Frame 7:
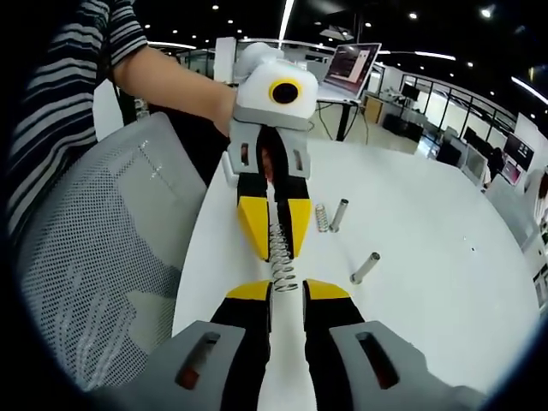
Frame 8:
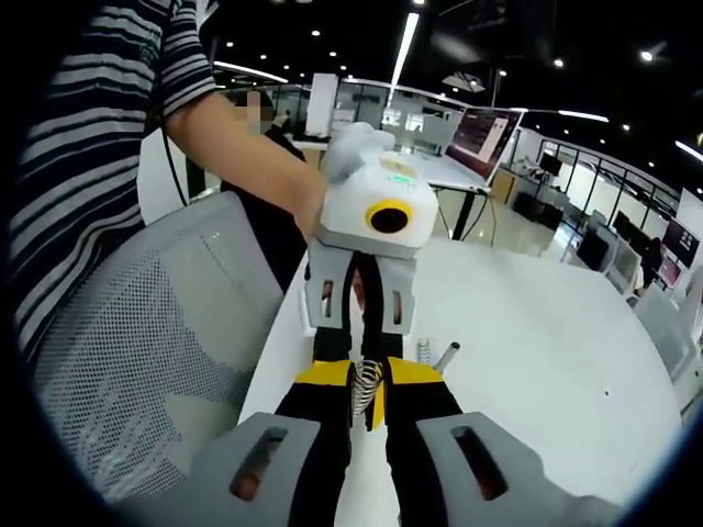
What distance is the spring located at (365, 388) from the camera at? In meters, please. 0.12 meters from the camera.
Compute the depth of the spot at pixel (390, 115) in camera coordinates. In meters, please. It's 4.43 meters away.
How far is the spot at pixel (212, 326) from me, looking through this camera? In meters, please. The depth is 0.21 meters.
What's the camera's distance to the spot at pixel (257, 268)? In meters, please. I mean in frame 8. That's 0.30 meters.
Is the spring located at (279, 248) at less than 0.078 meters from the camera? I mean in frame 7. no
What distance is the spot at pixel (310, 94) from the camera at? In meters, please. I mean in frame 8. Estimated at 4.24 meters.
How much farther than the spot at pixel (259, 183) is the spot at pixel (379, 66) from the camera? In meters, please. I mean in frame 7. The gap is 3.55 meters.
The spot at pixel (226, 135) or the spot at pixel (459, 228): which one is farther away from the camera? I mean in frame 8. The spot at pixel (459, 228), I'd say.
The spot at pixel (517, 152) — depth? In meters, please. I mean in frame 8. I'd estimate 4.11 meters.
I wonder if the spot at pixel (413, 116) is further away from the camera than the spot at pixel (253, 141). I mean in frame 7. yes
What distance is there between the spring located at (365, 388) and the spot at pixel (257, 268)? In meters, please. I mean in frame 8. 0.24 meters
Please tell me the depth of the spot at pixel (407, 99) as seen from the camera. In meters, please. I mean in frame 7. Roughly 3.46 meters.
